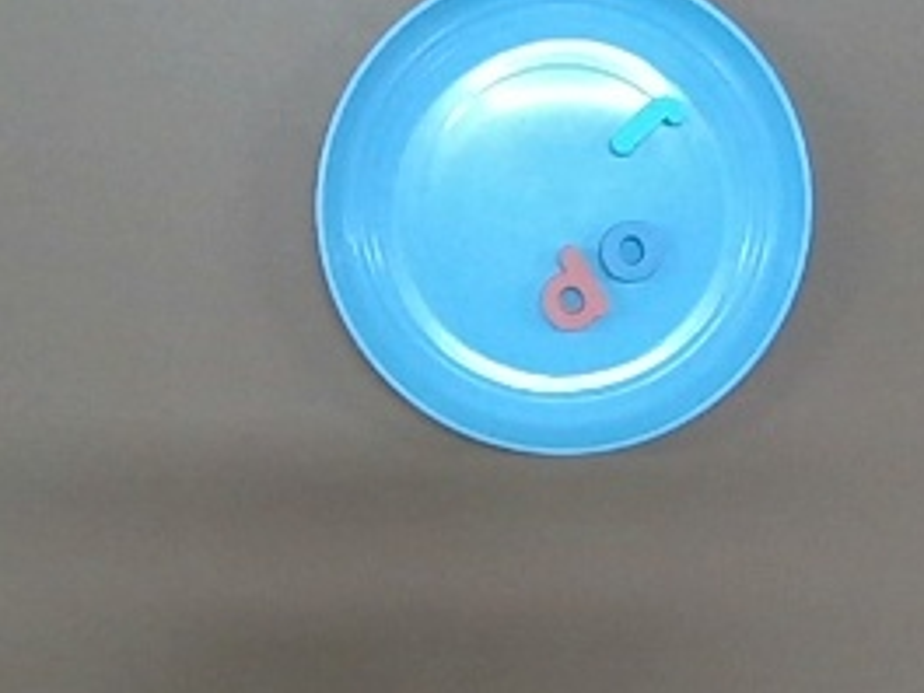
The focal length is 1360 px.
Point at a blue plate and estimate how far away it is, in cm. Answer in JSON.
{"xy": [561, 173], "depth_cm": 55.9}
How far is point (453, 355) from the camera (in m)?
0.561
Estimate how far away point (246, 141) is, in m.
0.555
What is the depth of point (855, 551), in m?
0.592
